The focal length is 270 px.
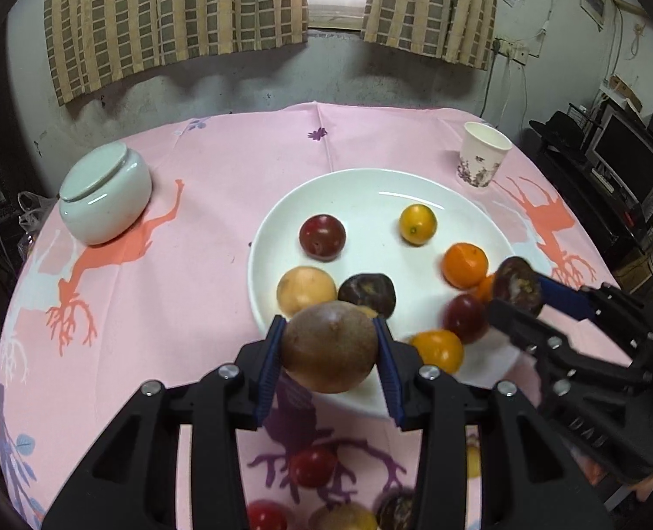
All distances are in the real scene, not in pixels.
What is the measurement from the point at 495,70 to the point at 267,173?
1073 mm

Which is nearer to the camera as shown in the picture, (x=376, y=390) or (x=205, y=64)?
(x=376, y=390)

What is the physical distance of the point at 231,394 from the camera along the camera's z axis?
7.0 centimetres

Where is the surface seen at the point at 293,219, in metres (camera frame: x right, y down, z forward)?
(-0.031, -0.043, 0.250)

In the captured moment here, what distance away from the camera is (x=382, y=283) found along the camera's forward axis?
0.668ft

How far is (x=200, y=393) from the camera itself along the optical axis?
64mm

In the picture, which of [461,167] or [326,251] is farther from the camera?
[461,167]

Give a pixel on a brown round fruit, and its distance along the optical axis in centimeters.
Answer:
(330, 347), 9.3 centimeters

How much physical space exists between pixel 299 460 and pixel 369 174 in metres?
0.280

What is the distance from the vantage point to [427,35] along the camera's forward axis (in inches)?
19.91

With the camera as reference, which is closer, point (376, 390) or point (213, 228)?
point (376, 390)

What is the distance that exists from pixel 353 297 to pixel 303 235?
0.070 meters

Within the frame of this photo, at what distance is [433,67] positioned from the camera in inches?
28.31

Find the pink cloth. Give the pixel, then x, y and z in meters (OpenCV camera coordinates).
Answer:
(176,281), at (-0.140, 0.017, 0.222)

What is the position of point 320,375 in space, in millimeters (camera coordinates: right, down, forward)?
(-2, 41, 94)

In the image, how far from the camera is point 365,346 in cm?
9.6

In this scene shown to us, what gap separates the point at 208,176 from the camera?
305 mm

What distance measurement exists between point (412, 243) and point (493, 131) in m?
0.231

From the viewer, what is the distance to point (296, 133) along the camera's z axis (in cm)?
36.9

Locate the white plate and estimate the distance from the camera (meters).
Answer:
(285, 221), 0.244 meters
